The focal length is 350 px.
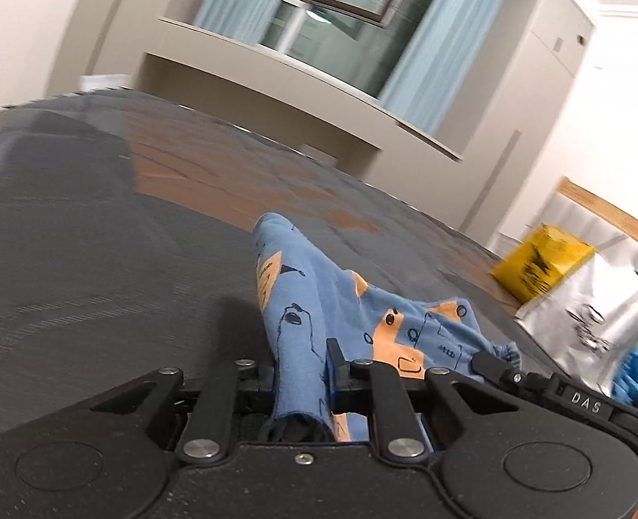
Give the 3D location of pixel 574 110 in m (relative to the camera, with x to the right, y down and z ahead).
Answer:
(1.719, -0.992, 1.703)

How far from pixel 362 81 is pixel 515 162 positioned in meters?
1.266

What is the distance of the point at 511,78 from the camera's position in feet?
5.605

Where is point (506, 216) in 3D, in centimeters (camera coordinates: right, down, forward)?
(130.6, -30.1, 216.3)

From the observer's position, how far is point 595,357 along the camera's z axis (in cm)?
60.3

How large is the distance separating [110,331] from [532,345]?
2.736 feet

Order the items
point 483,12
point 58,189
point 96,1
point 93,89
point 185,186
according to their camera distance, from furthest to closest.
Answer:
point 483,12, point 96,1, point 93,89, point 185,186, point 58,189

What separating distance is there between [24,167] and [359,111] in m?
1.676

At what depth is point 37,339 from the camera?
0.592 feet

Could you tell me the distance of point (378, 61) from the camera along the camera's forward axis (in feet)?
7.764

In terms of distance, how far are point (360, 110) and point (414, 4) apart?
143.1 centimetres

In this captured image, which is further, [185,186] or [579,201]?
[579,201]

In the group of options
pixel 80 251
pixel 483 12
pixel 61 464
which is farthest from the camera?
pixel 483 12

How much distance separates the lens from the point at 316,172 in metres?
1.117

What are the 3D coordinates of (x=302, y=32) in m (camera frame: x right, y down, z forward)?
(-0.105, -1.637, 2.129)

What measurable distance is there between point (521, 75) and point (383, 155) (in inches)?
43.29

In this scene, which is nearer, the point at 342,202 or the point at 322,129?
the point at 342,202

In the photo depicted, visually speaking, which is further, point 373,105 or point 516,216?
point 516,216

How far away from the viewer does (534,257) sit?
0.903 metres

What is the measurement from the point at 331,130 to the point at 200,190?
1.755 m

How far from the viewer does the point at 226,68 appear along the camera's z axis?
60.23 inches

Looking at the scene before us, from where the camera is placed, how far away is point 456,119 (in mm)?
2092

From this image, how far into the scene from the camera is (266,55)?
1.530 metres
